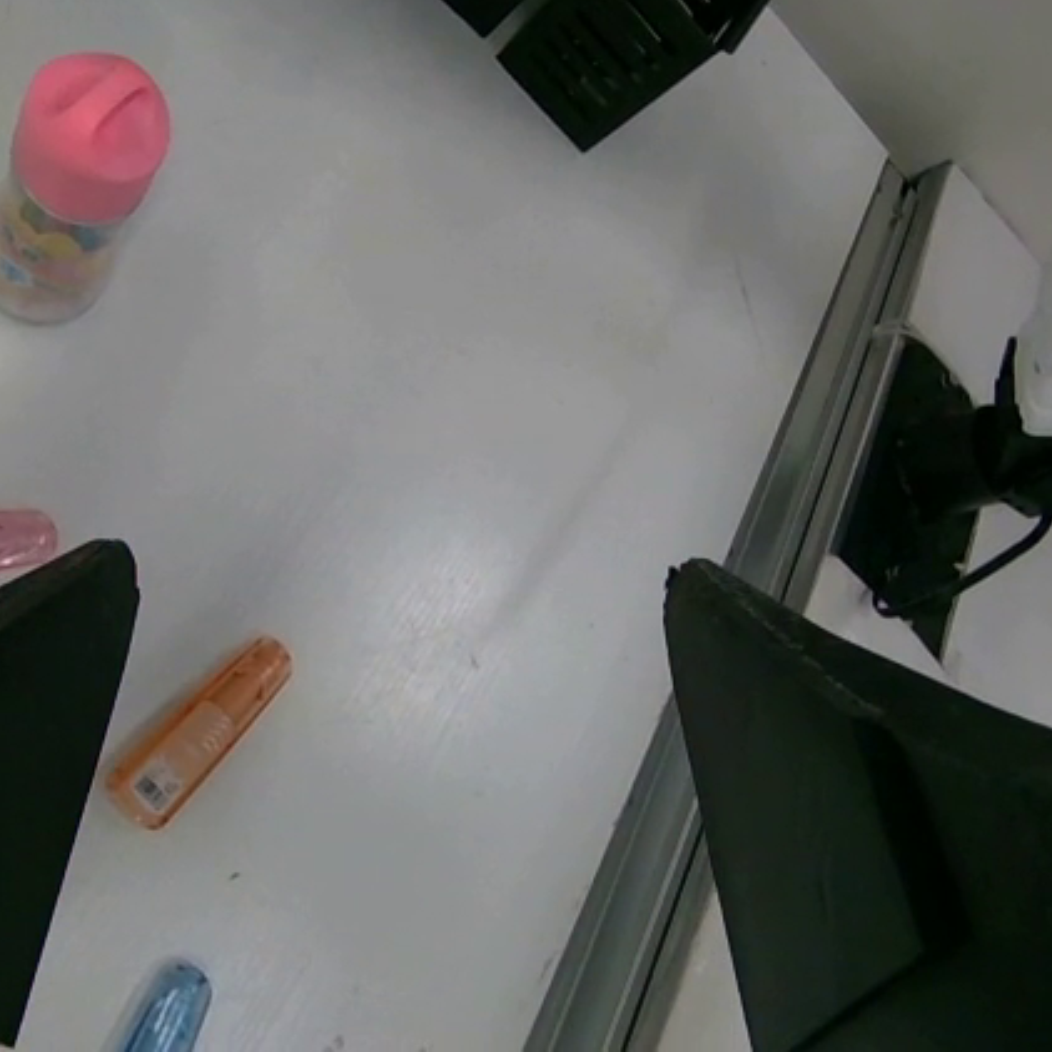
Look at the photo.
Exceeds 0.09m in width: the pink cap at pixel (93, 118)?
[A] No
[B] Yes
[A] No
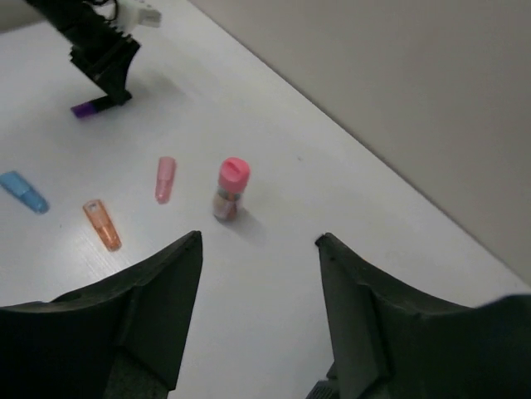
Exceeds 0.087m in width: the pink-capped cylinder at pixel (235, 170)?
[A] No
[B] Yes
[A] No
